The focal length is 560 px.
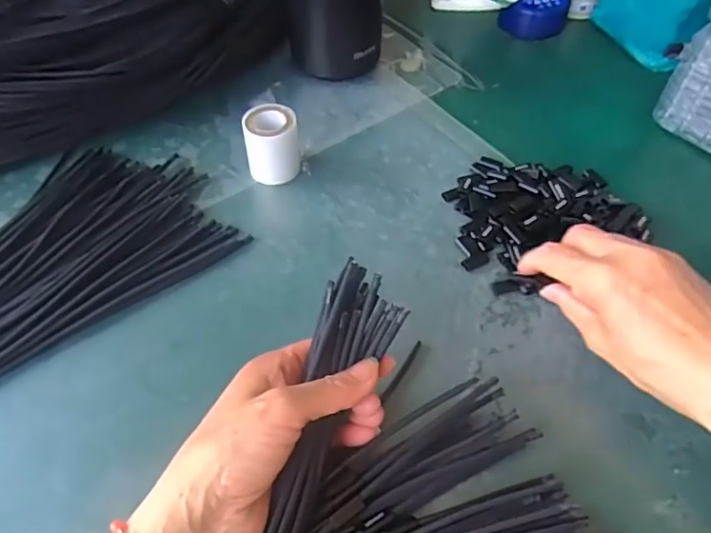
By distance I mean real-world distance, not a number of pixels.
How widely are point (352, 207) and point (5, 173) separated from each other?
0.318 meters

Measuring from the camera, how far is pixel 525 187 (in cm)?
45.6

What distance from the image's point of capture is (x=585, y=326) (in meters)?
0.347

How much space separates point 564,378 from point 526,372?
0.076ft

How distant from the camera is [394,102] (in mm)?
551

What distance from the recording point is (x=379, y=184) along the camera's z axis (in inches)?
18.84

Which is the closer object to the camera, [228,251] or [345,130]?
[228,251]

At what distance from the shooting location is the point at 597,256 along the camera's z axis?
1.123 feet

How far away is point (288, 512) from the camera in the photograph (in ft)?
0.918

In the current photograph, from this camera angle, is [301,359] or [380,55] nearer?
[301,359]

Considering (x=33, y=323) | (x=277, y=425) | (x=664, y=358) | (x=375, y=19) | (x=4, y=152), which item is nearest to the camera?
(x=277, y=425)

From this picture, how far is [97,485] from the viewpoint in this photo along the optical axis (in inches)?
12.64

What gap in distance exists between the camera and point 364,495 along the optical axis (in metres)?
0.300

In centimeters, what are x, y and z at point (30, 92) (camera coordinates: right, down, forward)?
(-29.5, -15.8, 49.2)

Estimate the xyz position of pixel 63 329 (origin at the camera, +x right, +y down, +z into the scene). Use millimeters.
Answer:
(-205, 44, 381)

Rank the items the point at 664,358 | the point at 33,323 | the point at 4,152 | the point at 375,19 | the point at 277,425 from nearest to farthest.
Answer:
1. the point at 277,425
2. the point at 664,358
3. the point at 33,323
4. the point at 4,152
5. the point at 375,19

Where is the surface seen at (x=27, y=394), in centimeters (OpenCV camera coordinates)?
(-21.6, 8.4, 35.6)

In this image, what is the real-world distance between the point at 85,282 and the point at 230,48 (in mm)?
287

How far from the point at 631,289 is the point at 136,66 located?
1.421ft

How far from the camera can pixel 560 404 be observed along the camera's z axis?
0.357 metres

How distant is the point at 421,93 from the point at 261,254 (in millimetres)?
248

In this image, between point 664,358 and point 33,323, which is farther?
point 33,323

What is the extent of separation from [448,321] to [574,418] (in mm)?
97
